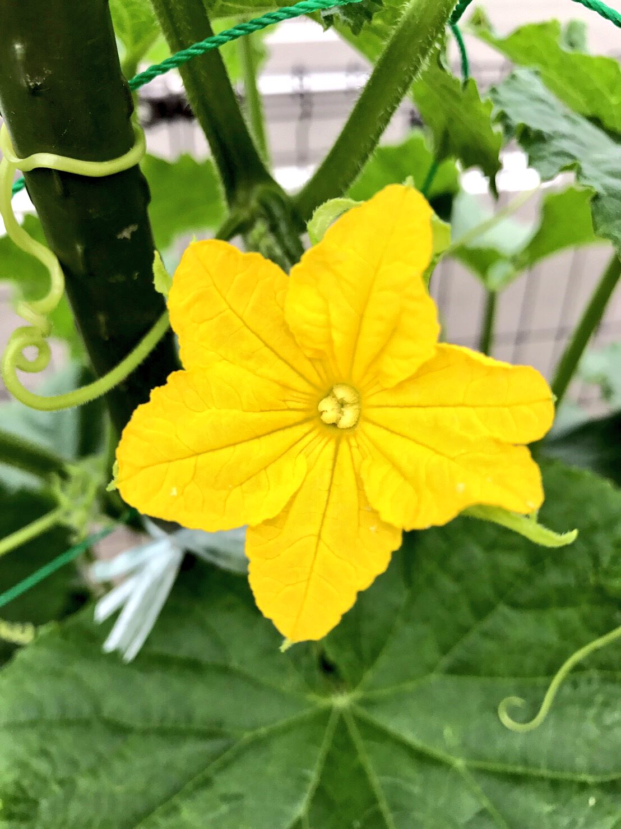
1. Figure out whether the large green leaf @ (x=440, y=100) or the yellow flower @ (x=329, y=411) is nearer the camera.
The closer one is the yellow flower.
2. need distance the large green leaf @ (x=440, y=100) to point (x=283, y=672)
11.5 cm or so.
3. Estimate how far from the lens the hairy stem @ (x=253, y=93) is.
It's roughly 23.8 cm from the lens.
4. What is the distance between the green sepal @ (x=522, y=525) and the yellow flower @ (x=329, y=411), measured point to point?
3.1 cm
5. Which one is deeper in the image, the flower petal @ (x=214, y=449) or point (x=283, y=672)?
That would be point (x=283, y=672).
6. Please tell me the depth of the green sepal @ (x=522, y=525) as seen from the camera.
Close to 15.0 cm.
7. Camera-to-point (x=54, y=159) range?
Approximately 15.0 cm.
